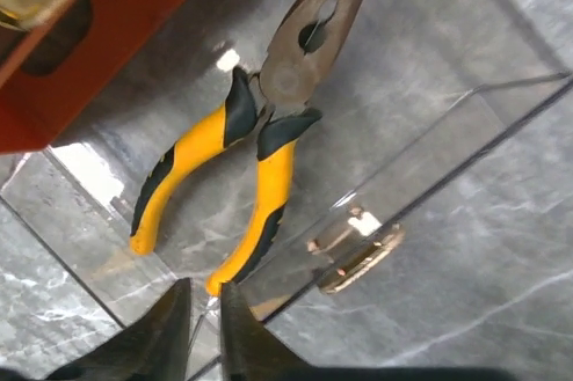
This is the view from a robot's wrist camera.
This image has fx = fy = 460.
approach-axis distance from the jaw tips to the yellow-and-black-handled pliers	57 millimetres
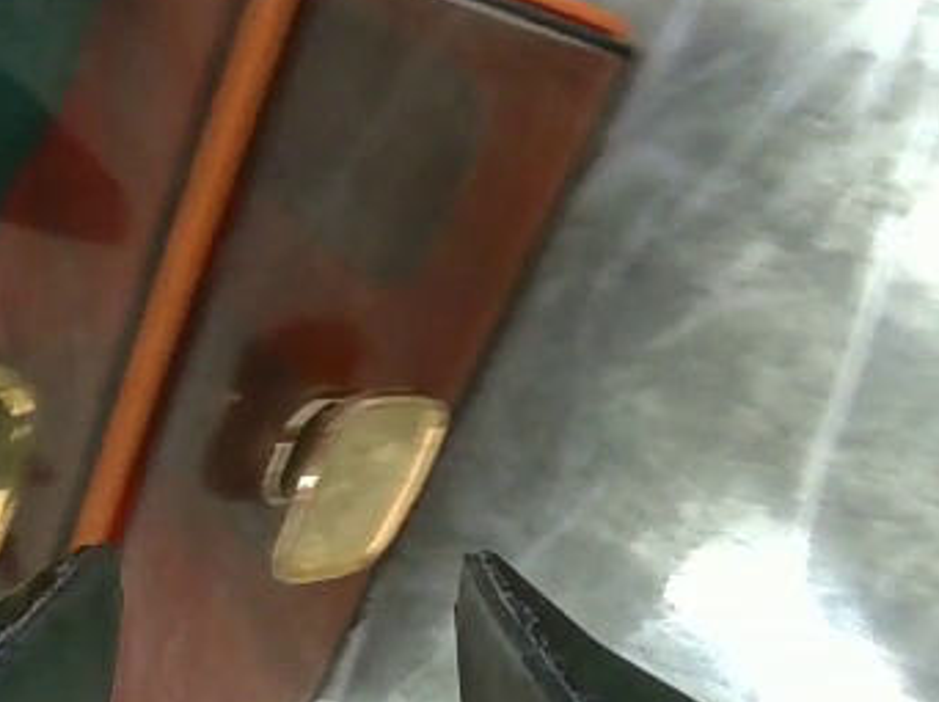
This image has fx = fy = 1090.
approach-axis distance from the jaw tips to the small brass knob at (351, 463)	31 millimetres
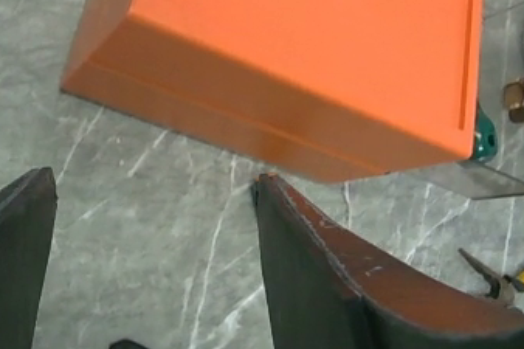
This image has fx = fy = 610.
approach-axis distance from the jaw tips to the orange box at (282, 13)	176 millimetres
